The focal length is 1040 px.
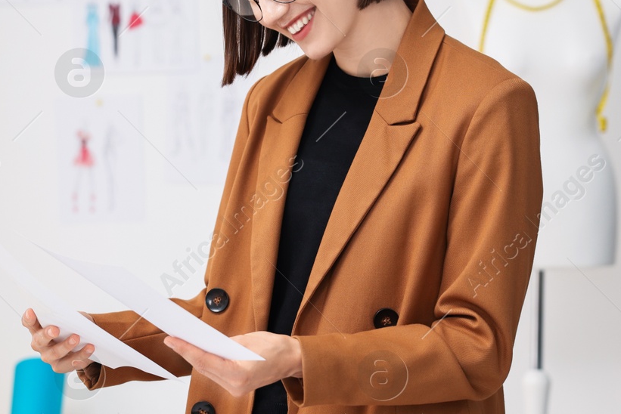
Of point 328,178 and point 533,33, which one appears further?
point 533,33

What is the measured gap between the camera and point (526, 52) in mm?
2328

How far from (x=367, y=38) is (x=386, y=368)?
1.59 feet

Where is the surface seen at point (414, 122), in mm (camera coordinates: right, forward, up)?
(131, 1349, 107)

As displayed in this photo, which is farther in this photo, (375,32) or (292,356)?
(375,32)

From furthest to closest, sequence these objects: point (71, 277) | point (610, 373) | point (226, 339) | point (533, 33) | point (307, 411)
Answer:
point (610, 373), point (533, 33), point (71, 277), point (307, 411), point (226, 339)

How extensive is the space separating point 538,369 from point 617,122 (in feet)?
2.25

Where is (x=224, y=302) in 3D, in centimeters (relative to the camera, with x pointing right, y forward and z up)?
(-12, 147, -14)

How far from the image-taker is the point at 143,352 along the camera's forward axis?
4.86 feet

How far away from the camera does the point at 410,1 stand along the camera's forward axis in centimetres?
151

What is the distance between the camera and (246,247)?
4.83 feet

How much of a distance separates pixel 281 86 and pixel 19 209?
1716 millimetres

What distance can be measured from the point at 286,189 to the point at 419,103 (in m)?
0.22

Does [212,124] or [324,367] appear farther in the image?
[212,124]

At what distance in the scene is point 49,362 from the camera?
135 cm

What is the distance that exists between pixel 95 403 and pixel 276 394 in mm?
1765

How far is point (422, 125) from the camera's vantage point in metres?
1.34

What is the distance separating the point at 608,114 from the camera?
272 centimetres

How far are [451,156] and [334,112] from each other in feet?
0.77

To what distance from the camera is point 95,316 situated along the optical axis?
1.47 metres

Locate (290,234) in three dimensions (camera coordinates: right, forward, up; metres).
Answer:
(-0.03, 1.42, -0.04)

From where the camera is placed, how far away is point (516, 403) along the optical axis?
2791mm

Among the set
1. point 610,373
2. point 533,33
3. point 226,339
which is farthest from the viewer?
point 610,373
